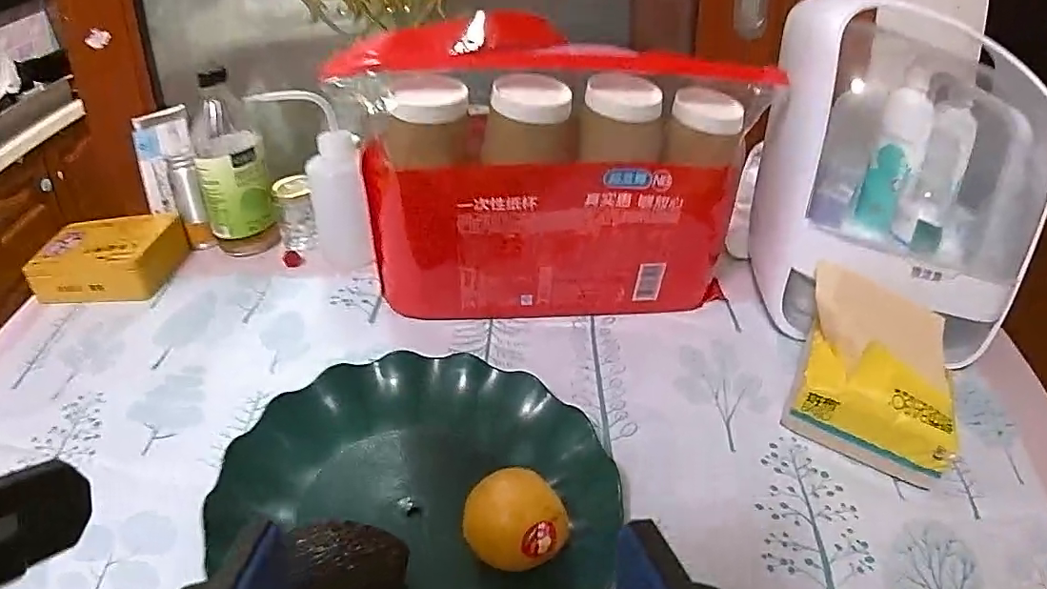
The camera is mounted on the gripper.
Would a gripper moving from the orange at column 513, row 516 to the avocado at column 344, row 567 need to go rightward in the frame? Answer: no
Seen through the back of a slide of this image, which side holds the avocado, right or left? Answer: right
